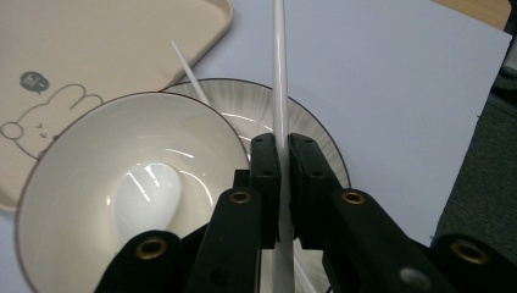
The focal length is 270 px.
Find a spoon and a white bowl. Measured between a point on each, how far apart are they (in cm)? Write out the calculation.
Spoon: at (148, 195), depth ≈ 17.3 cm
White bowl: at (151, 127), depth ≈ 16.4 cm
Offset in the image plane ≈ 4.4 cm
Depth offset = 17.3 - 16.4 = 0.9 cm
Total distance = sqrt(offset in the image plane^2 + depth offset^2) = sqrt(4.4^2 + 0.9^2) = 4.5 cm
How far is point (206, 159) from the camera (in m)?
0.18
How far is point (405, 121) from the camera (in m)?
0.23
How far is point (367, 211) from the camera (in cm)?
6.4
